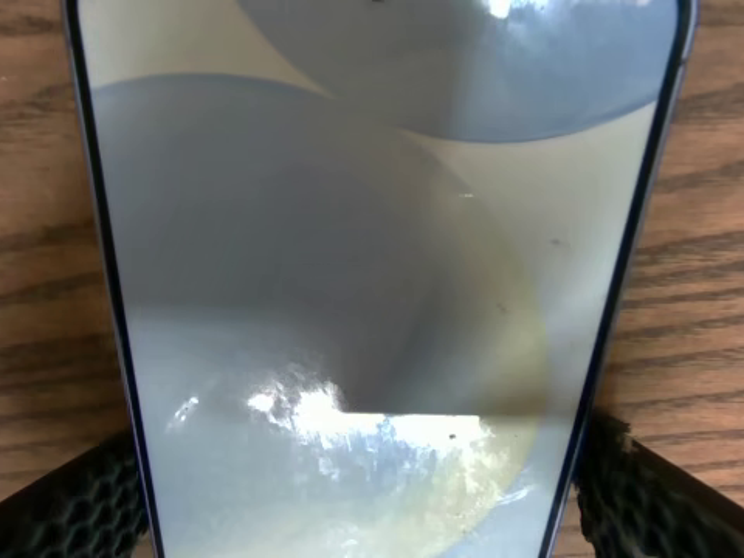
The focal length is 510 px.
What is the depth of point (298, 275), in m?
0.07
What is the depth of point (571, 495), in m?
0.10
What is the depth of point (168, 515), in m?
0.09
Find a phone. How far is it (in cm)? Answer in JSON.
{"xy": [372, 160], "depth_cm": 6.6}
